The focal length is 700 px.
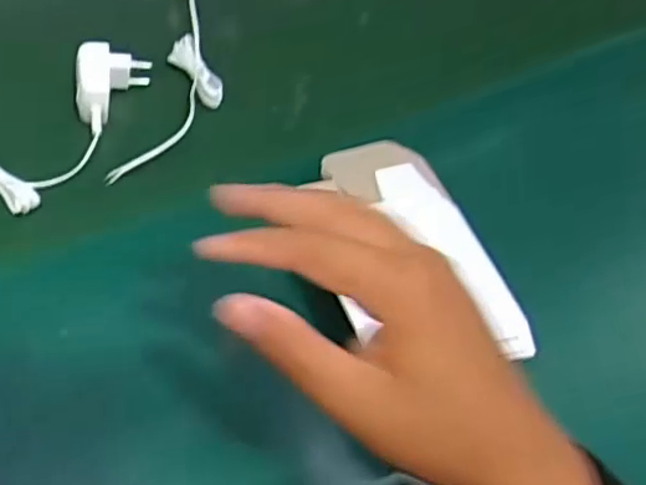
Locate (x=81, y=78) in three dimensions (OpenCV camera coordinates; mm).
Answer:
(-194, -133, 540)

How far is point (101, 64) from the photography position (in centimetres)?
54.6

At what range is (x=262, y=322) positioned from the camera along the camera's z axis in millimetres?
279

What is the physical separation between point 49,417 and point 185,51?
347 millimetres

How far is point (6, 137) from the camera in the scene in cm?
70.3

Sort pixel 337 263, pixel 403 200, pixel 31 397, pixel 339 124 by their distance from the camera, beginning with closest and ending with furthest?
pixel 337 263
pixel 31 397
pixel 403 200
pixel 339 124

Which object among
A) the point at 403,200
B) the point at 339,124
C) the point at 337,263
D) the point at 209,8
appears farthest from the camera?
the point at 209,8

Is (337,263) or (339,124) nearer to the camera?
(337,263)

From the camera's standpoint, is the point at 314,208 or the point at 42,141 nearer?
the point at 314,208

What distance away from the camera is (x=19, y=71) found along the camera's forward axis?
701 millimetres

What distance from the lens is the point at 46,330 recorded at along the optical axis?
0.429 m

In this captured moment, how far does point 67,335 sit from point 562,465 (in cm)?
28.6

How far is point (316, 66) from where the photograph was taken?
0.651 m

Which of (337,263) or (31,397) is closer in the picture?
(337,263)

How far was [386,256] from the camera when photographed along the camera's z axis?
0.274 meters

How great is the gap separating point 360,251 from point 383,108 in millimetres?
348

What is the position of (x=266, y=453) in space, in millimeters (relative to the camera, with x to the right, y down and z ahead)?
(-36, 128, 429)

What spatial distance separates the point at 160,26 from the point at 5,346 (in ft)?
1.371

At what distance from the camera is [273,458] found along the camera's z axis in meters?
0.428

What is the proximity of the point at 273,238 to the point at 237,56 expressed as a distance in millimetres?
403

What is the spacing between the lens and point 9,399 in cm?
39.7

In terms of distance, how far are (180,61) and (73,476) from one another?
0.367 m

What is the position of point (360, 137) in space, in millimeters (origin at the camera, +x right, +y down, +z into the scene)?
(27, -84, 582)
